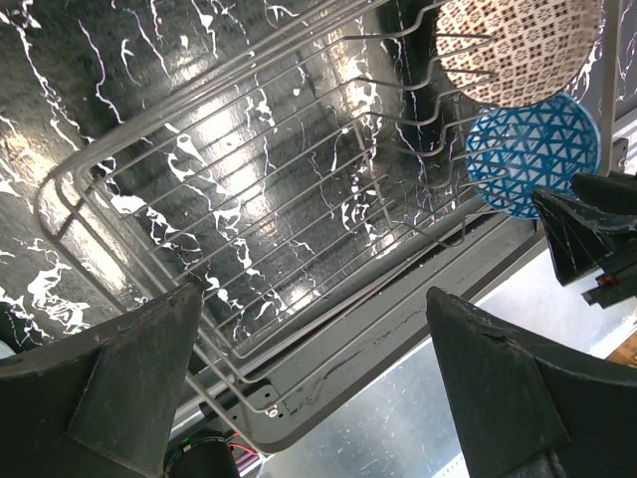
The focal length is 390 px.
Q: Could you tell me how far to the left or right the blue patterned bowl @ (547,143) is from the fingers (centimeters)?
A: Right: 19.8 cm
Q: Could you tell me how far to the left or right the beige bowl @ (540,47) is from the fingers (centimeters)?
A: Right: 16.5 cm
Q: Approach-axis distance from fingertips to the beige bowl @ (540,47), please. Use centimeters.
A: 21.5 cm
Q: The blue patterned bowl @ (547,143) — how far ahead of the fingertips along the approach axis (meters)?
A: 0.201 m
